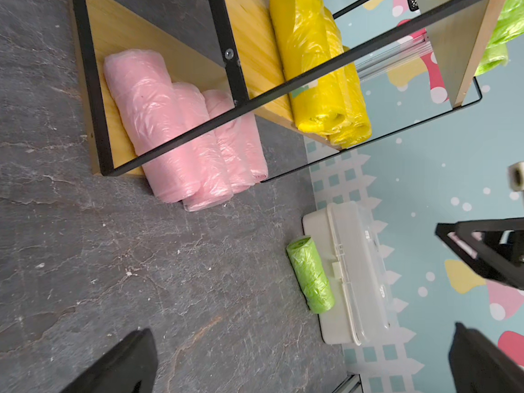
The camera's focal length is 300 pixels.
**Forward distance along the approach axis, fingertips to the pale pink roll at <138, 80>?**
About 24.2 cm

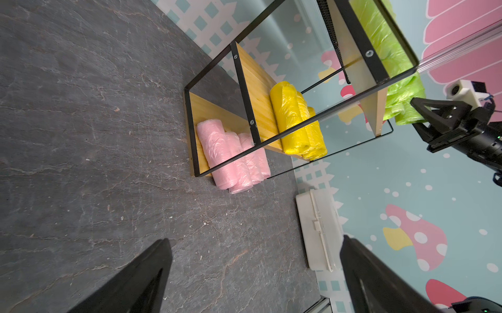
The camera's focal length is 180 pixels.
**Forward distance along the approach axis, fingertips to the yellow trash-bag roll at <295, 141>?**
About 23.1 cm

